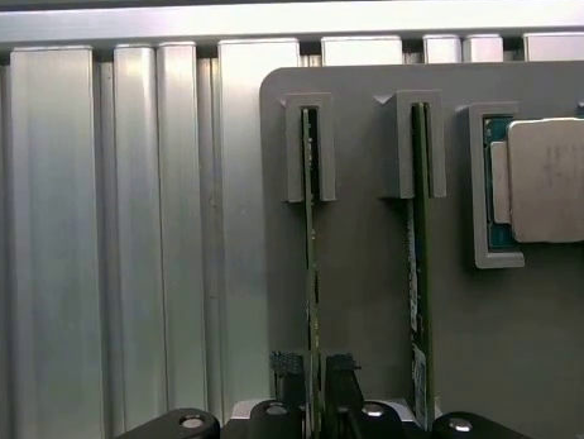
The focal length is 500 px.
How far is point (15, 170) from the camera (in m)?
0.187
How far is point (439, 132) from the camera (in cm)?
16.1
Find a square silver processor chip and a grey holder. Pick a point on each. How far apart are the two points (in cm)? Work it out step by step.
Square silver processor chip: at (564, 180), depth ≈ 17.1 cm
Grey holder: at (542, 343), depth ≈ 18.4 cm
Offset across the image ≈ 6.1 cm
Depth offset = 18.4 - 17.1 = 1.3 cm
Total distance = √(offset across the image² + depth offset²) = √(6.1² + 1.3²) = 6.2 cm
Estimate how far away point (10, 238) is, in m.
0.188
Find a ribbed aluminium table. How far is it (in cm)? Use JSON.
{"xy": [49, 253], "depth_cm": 18.7}
